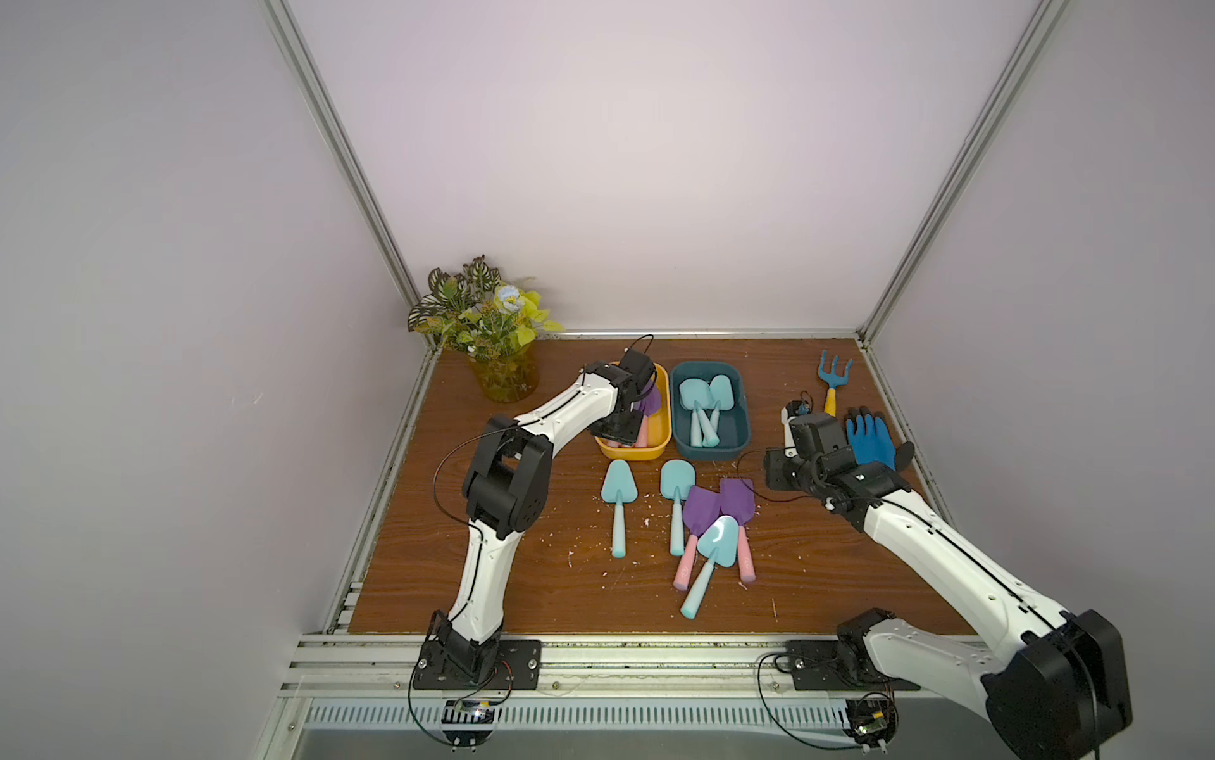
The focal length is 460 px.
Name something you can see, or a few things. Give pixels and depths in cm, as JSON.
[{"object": "dark teal storage box", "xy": [735, 430], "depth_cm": 102.7}, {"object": "teal shovel eleventh", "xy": [721, 386], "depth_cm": 108.9}, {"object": "potted green plant vase", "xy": [497, 325], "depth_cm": 99.0}, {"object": "aluminium front rail", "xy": [604, 667], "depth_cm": 76.5}]
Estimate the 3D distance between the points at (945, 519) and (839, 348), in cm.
46.4
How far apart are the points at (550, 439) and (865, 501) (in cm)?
38.6
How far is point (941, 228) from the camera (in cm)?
97.6
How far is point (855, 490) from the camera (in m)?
0.560
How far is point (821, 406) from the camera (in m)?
1.076
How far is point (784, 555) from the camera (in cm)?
86.2
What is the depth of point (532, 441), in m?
0.555
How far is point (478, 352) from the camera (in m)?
0.979
